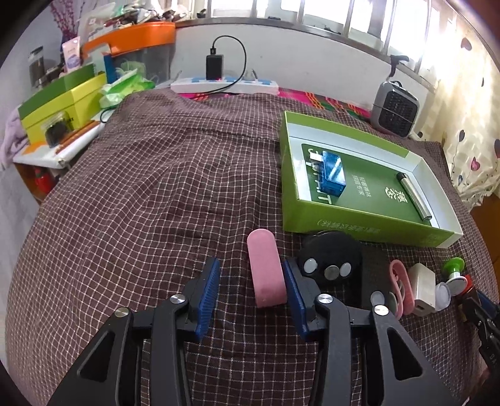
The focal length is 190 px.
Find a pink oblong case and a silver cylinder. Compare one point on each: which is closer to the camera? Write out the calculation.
Pink oblong case: pixel (266, 269), depth ~ 10.6 cm
Silver cylinder: pixel (414, 195), depth ~ 18.1 cm
Comparison: 10.6 < 18.1
Closer to the camera: pink oblong case
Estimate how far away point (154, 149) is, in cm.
19.4
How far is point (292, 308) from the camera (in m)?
0.09
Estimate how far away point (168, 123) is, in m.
0.22
